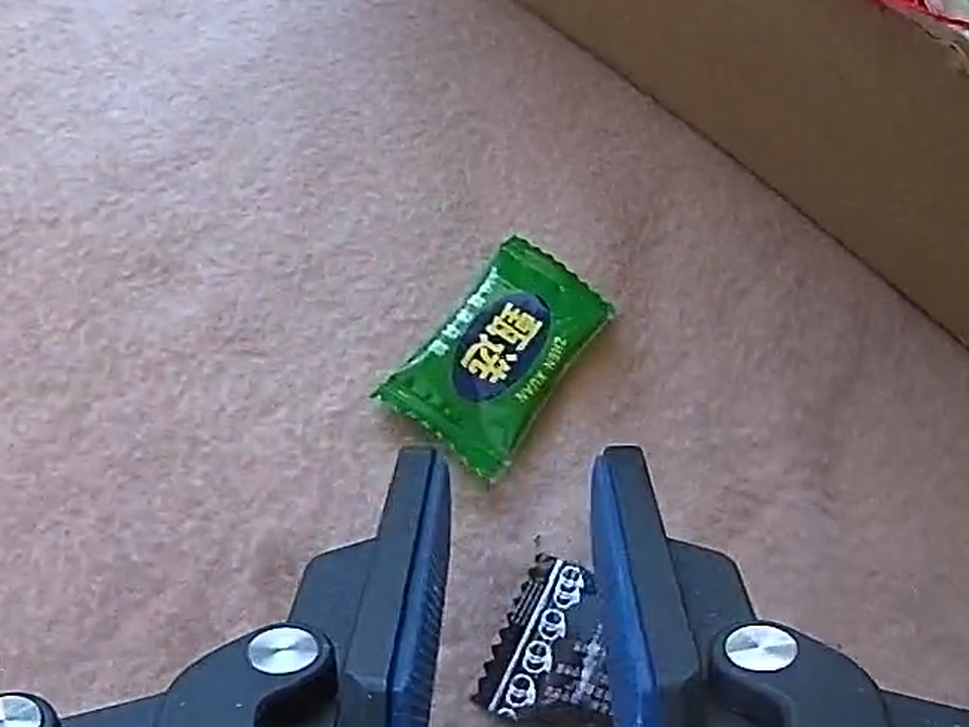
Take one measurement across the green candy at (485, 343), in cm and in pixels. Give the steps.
Actual size ~ 2.2 cm
Edge pixels: (450, 317), (549, 392)
Apparent size = sqrt((549 - 450)**2 + (392 - 317)**2) = 124 px
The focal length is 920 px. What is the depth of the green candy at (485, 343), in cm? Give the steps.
Depth = focal length * actual size / apparent size = 920 * 2.2 / 124 = 16.3 cm
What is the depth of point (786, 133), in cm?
18.7
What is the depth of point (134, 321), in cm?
15.6
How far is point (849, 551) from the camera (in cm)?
15.0
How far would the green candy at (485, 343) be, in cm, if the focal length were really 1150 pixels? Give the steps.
Depth = focal length * actual size / apparent size = 1150 * 2.2 / 124 = 20.4 cm
